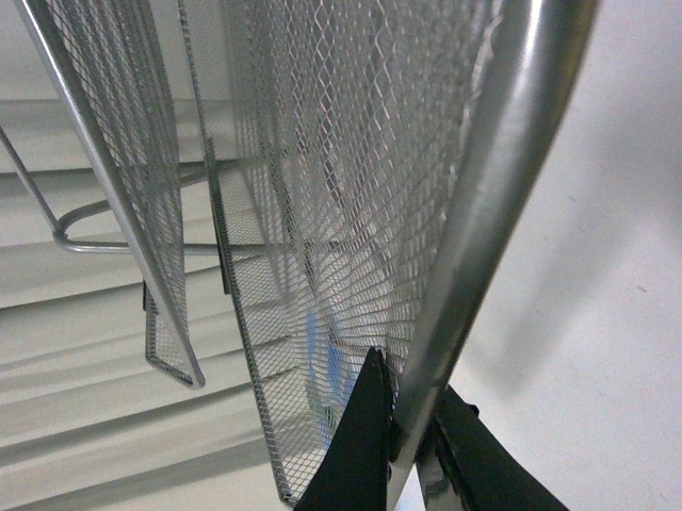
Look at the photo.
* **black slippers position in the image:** not in this picture
* **depth of the rack located at x=480, y=224:** 0.063 m
* **the spot at x=565, y=261 depth:** 0.168 m
* **the spot at x=452, y=20 camera depth:** 0.093 m
